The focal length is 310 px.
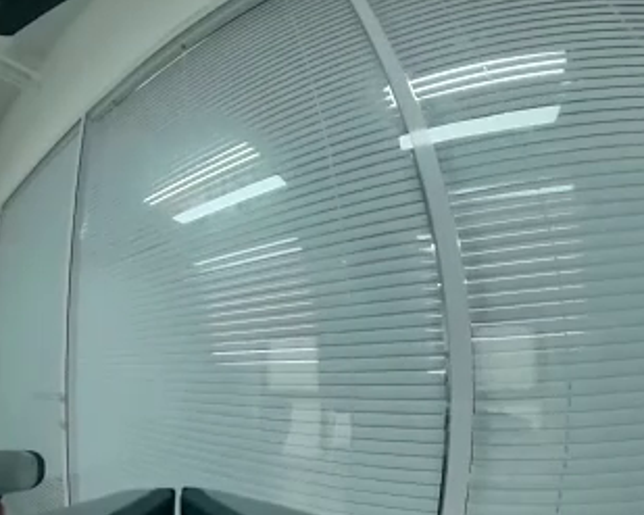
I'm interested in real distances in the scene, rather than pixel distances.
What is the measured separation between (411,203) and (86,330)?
3.118 ft

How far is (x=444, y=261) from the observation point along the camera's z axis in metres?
0.53

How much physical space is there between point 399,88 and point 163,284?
67.6 cm

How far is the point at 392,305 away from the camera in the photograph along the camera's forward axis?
553 mm

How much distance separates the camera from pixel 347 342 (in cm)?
55.7

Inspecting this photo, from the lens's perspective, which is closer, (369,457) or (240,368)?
(369,457)

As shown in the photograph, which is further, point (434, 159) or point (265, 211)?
point (265, 211)

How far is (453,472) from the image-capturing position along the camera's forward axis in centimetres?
41.8

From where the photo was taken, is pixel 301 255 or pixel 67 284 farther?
pixel 67 284

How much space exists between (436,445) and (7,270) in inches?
79.17

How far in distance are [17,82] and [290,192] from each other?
247.8cm

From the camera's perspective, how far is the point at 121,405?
65.8 centimetres

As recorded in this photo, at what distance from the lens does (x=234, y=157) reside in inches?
29.55

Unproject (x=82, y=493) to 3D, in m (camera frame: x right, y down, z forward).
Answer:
(-0.712, 0.744, 0.608)

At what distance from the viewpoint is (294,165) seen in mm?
689

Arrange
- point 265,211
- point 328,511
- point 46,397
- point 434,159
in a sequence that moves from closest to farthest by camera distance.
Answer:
1. point 328,511
2. point 434,159
3. point 265,211
4. point 46,397

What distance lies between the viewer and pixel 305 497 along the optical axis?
48.4cm

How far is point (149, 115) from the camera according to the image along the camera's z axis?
3.053 feet

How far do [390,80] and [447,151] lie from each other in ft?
0.65

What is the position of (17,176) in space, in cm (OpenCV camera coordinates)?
(-172.2, -63.7, 134.5)

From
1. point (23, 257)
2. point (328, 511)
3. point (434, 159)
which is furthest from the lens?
point (23, 257)

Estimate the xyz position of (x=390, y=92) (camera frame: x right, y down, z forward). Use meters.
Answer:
(0.150, -0.325, 0.661)

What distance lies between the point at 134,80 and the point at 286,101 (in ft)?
2.40
